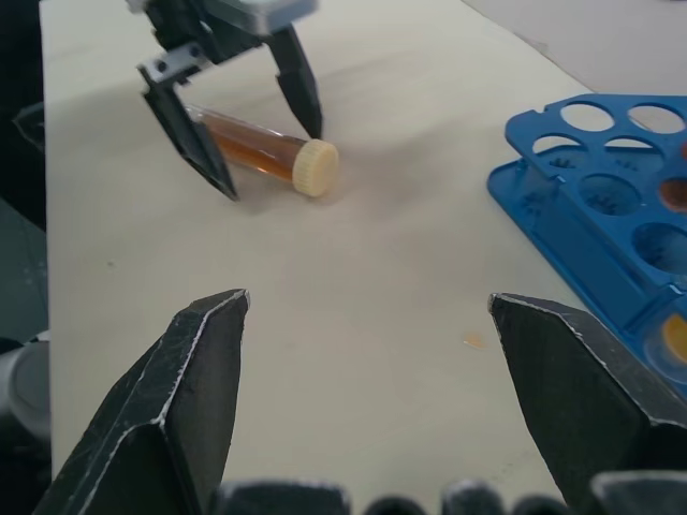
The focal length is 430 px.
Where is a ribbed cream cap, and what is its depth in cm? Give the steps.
Location: (316, 166)
Edges: (307, 194), (324, 142)
Apparent size = √((324 − 307)² + (194 − 142)²) = 55 px
True size ≈ 3.3 cm
Depth = focal length × true size / apparent size = 430 × 3.3 / 55 = 25.8 cm
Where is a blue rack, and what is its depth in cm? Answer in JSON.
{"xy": [599, 204], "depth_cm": 21.9}
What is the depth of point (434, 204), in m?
0.272
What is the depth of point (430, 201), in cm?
27.4
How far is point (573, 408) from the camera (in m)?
0.070
